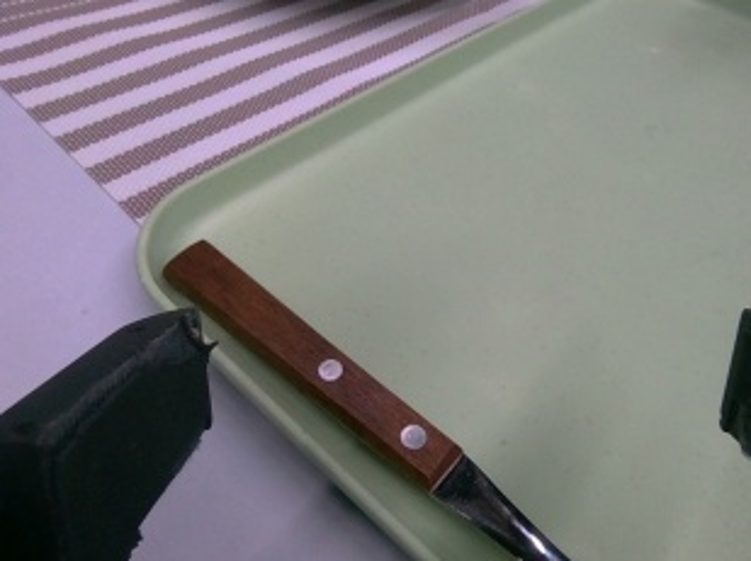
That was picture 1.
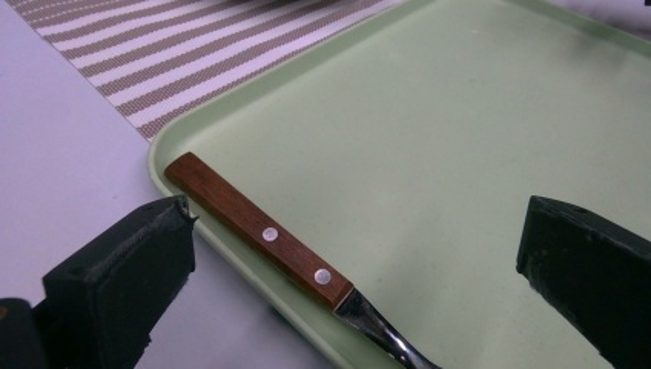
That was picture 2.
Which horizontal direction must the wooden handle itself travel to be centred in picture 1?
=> Right
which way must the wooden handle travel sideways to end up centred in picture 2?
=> Right
